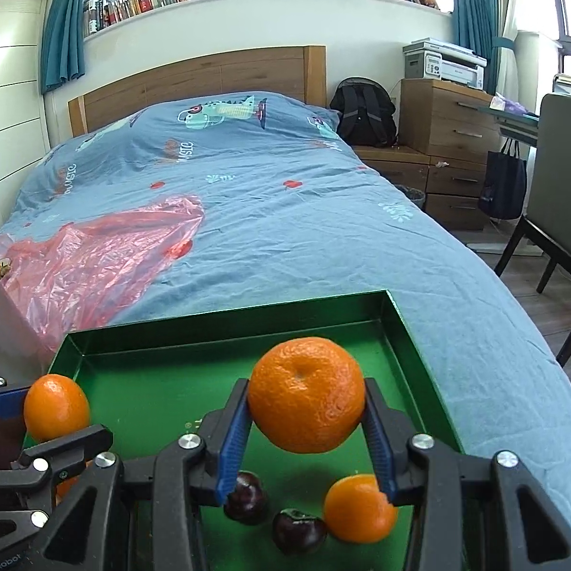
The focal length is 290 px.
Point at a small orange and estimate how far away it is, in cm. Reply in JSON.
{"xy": [307, 386], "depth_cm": 9.4}
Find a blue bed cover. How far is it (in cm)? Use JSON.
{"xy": [299, 222], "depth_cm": 41.3}
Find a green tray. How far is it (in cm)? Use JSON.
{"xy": [153, 377], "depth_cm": 21.3}
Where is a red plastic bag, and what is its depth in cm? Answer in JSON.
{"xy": [74, 280], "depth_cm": 30.7}
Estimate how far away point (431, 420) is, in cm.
16.2
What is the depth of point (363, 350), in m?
0.225
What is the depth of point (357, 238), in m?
0.369
